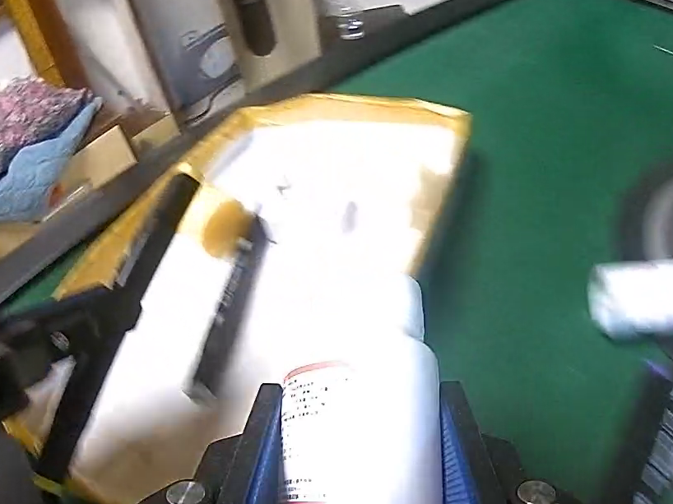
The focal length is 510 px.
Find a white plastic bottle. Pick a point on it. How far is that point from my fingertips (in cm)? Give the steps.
Where the fingertips would meet: pixel (357, 412), depth ≈ 12.9 cm
White plastic bottle: pixel (360, 399), depth ≈ 9.3 cm
Forward = object depth - fingertip depth = 9.3 - 12.9 = -3.6 cm
Right of the fingertips ≈ 0.0 cm
Down from the fingertips ≈ -1.3 cm
Distance = √(forward² + right² + down²) = √((-3.6)² + 0.0² + (-1.3)²) = 3.8 cm
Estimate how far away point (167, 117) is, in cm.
177.6
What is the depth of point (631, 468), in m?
0.168
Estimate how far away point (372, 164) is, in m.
0.314
